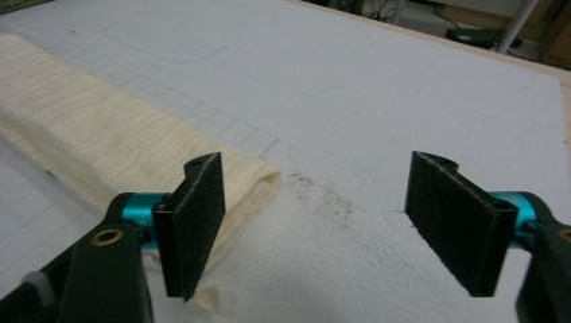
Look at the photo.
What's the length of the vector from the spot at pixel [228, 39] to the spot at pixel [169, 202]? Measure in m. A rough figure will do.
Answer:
about 0.30 meters
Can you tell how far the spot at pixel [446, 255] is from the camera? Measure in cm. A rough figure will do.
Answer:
about 8 centimeters
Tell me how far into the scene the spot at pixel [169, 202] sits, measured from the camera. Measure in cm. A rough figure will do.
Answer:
about 7 centimeters
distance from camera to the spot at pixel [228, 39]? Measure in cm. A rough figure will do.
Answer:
about 33 centimeters
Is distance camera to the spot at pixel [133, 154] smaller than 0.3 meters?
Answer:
yes
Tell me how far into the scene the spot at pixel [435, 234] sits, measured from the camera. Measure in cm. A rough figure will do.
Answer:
about 8 centimeters
